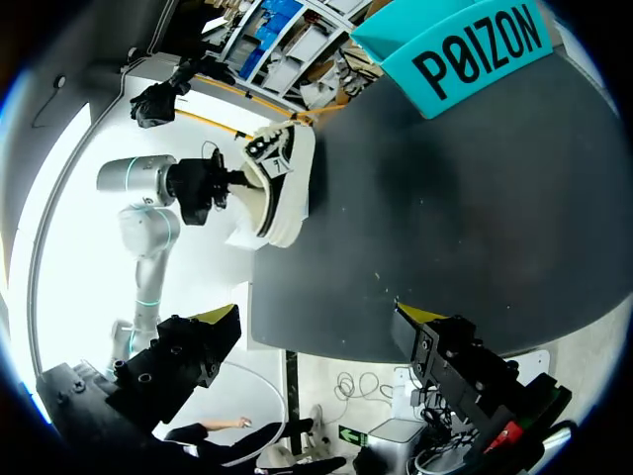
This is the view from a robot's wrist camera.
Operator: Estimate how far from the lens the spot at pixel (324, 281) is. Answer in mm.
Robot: I'd say 456 mm.
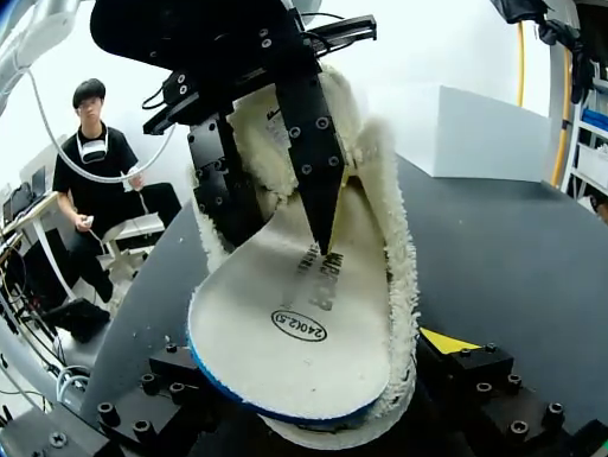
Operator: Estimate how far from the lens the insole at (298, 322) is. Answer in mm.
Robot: I'd say 80 mm.
